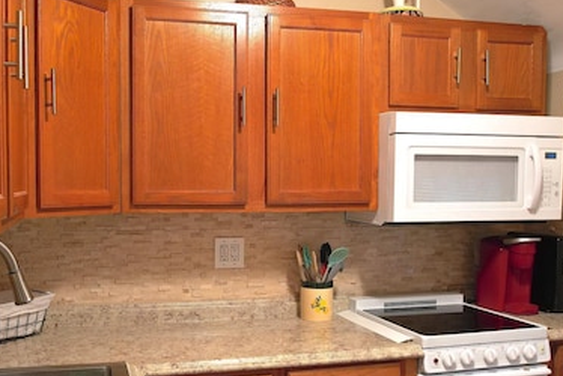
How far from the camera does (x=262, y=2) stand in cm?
209

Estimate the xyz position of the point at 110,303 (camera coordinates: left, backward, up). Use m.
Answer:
(0.68, -2.14, -0.46)

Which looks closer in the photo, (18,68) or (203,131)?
(18,68)

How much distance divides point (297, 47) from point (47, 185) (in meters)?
1.02

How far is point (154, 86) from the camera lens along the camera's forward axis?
1.92 meters

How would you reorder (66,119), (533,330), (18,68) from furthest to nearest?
1. (533,330)
2. (66,119)
3. (18,68)

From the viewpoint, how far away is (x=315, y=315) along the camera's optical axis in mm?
2245

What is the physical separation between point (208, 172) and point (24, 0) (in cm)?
81

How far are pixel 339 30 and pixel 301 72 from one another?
219 mm

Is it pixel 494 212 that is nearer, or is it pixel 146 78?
pixel 146 78

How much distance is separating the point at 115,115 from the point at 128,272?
665 mm

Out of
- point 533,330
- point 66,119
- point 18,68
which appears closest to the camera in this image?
point 18,68

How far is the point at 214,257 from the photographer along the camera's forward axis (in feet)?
7.51

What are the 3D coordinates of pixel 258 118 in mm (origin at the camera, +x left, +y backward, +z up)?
(90, -2047, 253)

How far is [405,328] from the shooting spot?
6.96ft

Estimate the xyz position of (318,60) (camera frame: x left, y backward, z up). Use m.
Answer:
(-0.13, -2.12, 0.47)

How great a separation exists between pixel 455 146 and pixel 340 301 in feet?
2.57

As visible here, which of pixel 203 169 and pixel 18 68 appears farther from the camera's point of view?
pixel 203 169

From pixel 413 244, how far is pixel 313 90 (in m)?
0.92

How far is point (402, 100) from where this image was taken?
7.36 feet

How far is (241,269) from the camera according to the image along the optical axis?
2.33m

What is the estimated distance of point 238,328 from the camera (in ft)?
6.94

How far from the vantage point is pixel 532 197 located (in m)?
2.33
